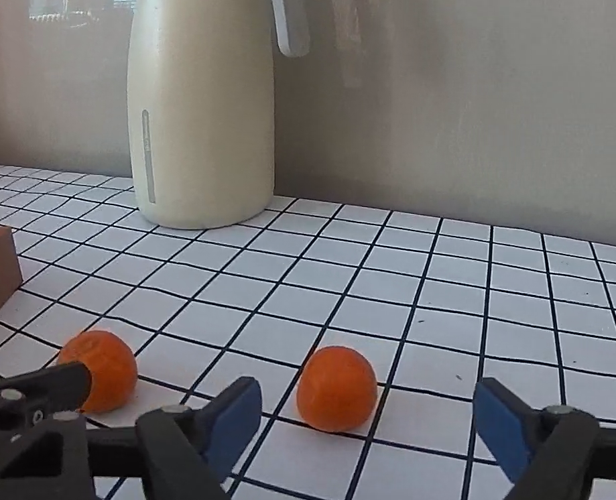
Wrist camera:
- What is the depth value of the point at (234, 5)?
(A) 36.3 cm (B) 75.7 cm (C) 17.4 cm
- A
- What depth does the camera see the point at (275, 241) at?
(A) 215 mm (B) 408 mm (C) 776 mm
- B
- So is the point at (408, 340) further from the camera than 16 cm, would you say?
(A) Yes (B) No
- A
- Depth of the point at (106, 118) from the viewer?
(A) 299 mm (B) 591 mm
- B
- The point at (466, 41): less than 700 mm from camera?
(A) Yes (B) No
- A
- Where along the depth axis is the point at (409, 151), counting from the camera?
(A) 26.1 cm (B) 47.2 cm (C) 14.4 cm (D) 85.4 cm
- B
